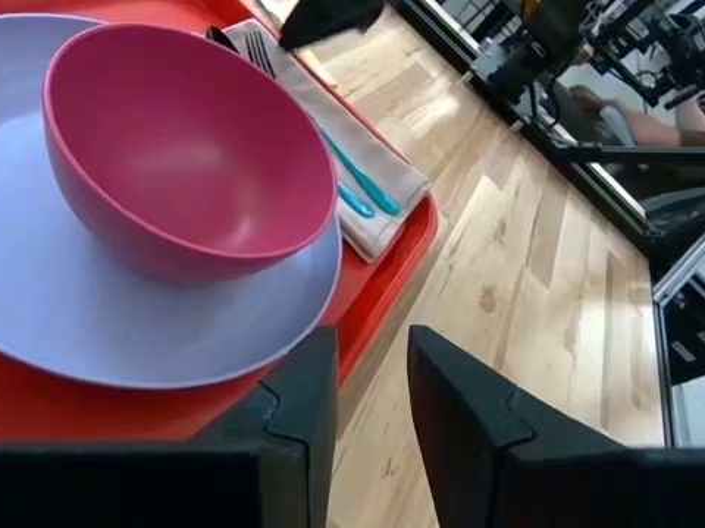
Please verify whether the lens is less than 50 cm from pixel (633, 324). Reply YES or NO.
NO
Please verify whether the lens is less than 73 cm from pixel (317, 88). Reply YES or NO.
YES
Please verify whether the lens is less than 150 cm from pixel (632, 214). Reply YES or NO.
YES
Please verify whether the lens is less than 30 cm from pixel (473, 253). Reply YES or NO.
NO
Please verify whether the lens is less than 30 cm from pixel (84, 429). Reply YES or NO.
YES
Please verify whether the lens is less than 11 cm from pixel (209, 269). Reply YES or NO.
NO
